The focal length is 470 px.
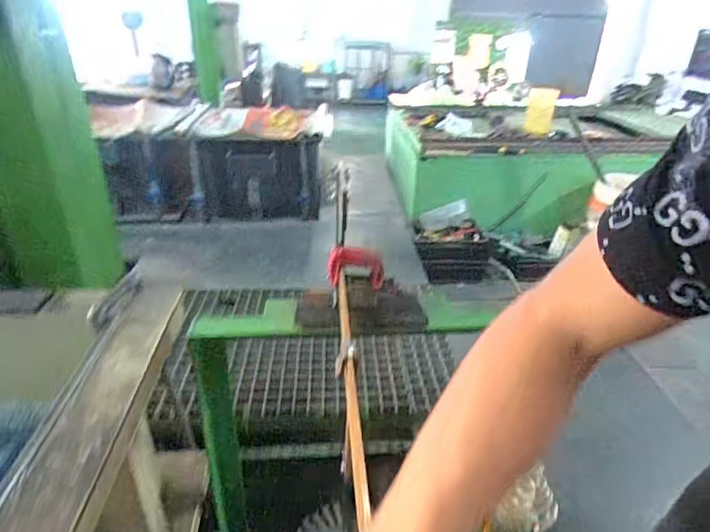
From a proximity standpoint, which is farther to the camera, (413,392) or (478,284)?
(478,284)

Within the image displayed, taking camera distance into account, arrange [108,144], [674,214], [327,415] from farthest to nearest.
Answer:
[108,144] > [327,415] > [674,214]

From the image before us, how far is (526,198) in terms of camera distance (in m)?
2.398

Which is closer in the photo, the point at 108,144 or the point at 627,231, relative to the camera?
the point at 627,231

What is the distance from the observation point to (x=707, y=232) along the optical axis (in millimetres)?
220

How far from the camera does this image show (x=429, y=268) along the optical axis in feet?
7.247

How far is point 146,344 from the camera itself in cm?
77.7

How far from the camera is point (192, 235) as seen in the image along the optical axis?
226.1 centimetres

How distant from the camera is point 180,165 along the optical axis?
2.221 m

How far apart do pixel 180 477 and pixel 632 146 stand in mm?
2420

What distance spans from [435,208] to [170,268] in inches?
50.76

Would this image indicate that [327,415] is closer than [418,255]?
Yes

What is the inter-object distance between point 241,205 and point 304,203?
13.43 inches

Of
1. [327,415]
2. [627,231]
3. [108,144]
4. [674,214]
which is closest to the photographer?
[674,214]

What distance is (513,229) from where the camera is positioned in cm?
243.7

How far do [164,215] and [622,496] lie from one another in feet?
6.729

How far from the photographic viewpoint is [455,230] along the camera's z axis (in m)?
2.386

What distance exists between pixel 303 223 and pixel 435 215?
0.704 m

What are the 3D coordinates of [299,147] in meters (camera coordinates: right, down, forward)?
(-0.281, -0.597, 2.386)

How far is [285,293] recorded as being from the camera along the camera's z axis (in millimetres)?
1804

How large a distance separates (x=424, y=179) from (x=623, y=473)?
1.465 meters

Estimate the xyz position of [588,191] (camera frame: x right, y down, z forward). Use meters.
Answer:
(1.174, -0.373, 2.374)

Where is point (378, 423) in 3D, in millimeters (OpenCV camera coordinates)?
(63, 417, 1251)
